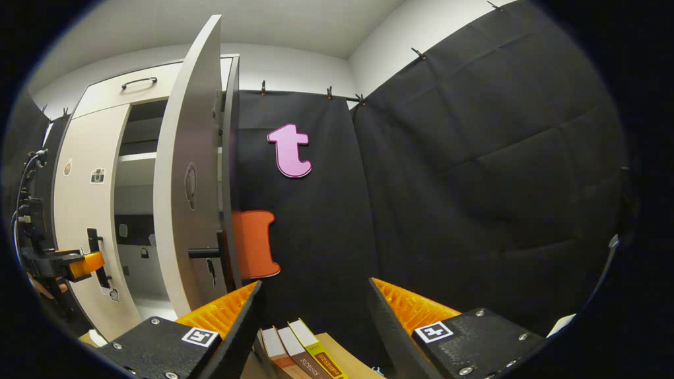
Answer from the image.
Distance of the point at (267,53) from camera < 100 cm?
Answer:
no
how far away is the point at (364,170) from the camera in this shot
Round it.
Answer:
about 115 cm
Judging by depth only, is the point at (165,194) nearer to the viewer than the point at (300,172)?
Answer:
yes
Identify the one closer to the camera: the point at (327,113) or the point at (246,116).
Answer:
the point at (246,116)
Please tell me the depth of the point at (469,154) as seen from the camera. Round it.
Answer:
about 61 cm
